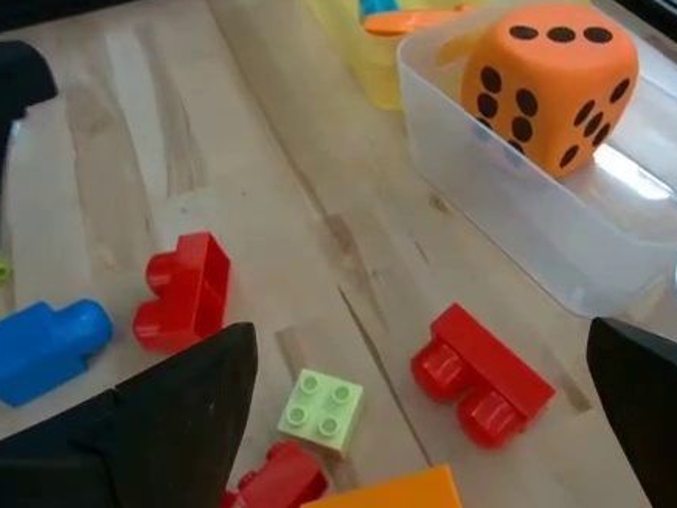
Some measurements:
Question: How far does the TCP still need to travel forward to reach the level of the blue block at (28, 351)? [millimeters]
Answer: 116

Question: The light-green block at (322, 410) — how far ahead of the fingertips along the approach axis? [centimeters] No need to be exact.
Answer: 10

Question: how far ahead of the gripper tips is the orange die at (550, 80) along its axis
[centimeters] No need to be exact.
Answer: 20

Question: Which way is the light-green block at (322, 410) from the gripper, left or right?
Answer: left

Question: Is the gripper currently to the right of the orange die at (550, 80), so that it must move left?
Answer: No.

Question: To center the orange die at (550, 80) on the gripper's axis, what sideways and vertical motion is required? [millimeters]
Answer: right by 79 / up by 53

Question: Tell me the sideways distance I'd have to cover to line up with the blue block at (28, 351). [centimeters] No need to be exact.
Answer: left by 18

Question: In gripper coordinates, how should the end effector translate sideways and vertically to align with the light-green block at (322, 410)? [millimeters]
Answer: left by 41 / down by 90

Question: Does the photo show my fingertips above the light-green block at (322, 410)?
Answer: Yes.

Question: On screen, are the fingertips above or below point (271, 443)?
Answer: Above.

